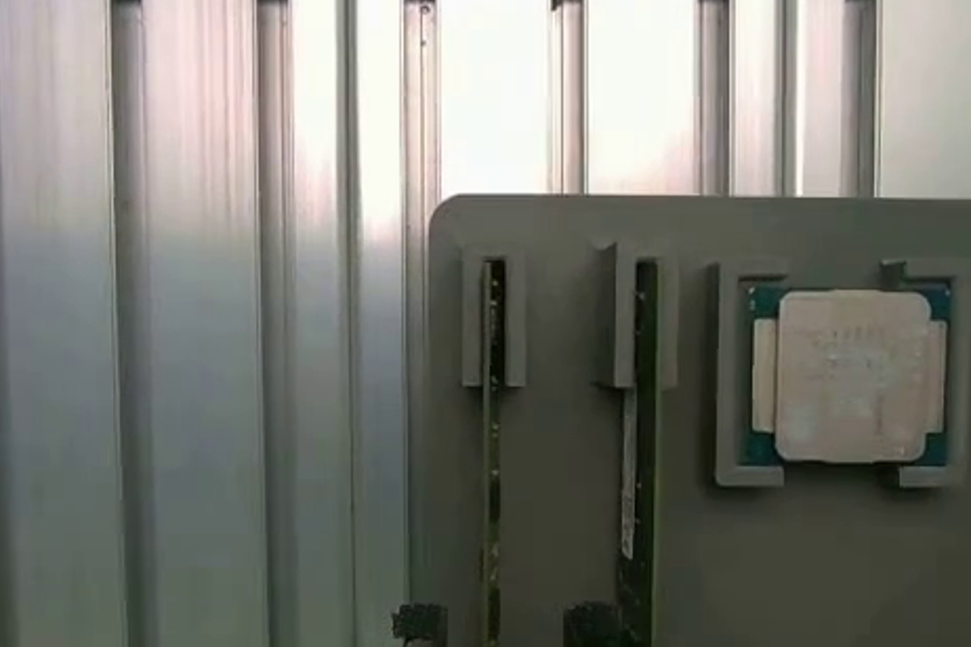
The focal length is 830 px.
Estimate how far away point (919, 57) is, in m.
0.223
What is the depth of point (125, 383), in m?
0.228
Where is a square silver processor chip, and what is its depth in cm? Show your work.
Pixel: (856, 353)
Opposite edges: (859, 290), (859, 461)
Apparent span = 461 - 290 = 171 px
Actual span ≈ 4.3 cm
Depth = focal length × actual span / apparent span = 830 × 4.3 / 171 = 20.9 cm
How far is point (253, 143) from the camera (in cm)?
22.5
